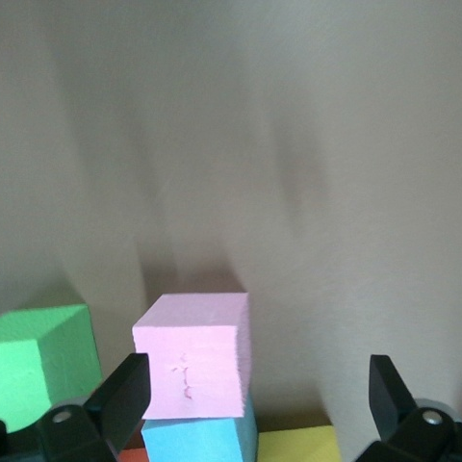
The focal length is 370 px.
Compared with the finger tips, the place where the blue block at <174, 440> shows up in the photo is lower.
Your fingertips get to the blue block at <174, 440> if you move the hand 5.6 centimetres left, 6.9 centimetres down and 5.7 centimetres forward.
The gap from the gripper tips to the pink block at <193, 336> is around 6.7 centimetres.
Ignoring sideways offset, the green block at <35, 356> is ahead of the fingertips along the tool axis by 5.5 centimetres.
